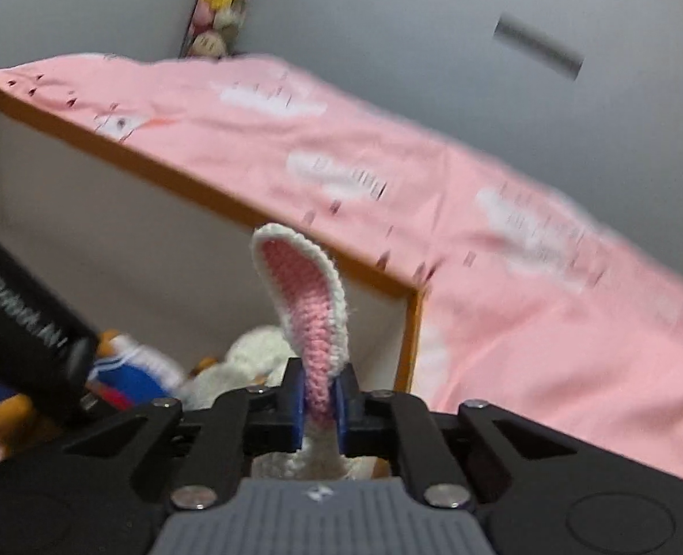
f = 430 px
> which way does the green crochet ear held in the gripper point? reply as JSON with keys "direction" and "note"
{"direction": "up", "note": "the crochet ear is white and pink, not green"}
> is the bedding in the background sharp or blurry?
a bit blurry
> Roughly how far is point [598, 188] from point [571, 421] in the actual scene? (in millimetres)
About 1901 millimeters
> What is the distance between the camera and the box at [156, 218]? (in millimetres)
About 229 millimeters
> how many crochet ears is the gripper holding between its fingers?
The gripper is holding one crochet ear.
